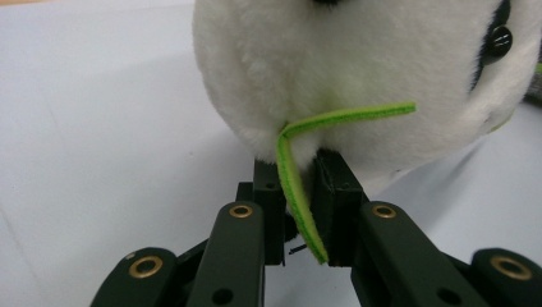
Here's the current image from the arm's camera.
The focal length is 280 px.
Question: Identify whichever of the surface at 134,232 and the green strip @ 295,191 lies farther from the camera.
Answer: The surface at 134,232

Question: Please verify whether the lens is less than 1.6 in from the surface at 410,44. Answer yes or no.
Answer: No

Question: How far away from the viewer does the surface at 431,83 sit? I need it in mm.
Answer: ~100 mm

